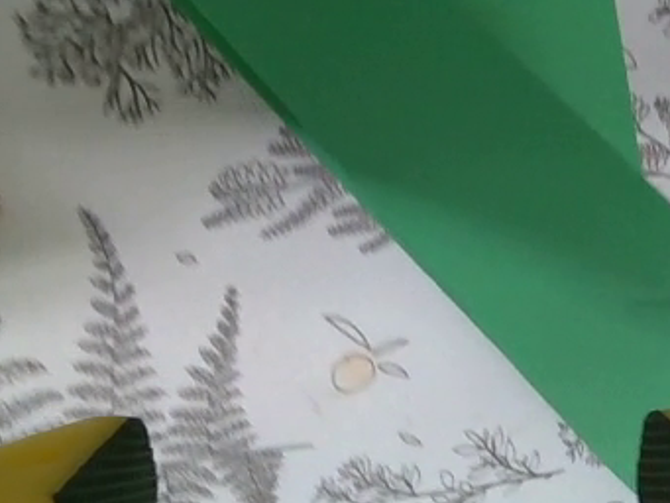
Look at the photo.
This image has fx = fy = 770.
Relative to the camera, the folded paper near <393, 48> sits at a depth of 4.8 inches.
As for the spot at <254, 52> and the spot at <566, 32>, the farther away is the spot at <566, 32>.
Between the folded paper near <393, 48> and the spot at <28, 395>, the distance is 3.3 inches.
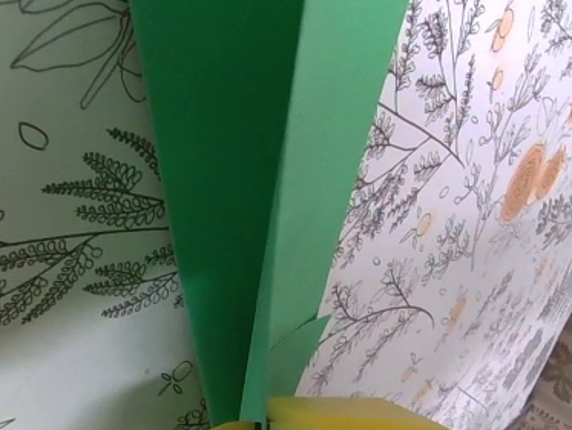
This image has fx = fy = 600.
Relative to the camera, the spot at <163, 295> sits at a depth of 4.7 inches.
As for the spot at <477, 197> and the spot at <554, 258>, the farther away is the spot at <554, 258>.
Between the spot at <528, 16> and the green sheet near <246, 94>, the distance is 5.6 inches.
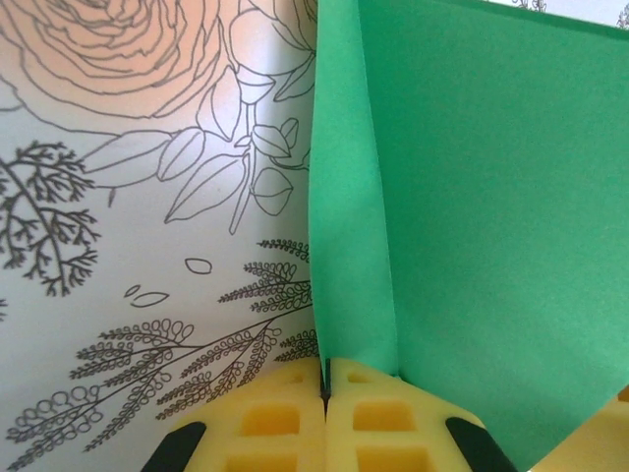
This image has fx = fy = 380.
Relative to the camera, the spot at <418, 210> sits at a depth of 3.3 inches.
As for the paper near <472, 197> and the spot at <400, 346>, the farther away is the spot at <400, 346>.
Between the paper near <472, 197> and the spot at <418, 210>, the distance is 0.5 inches.
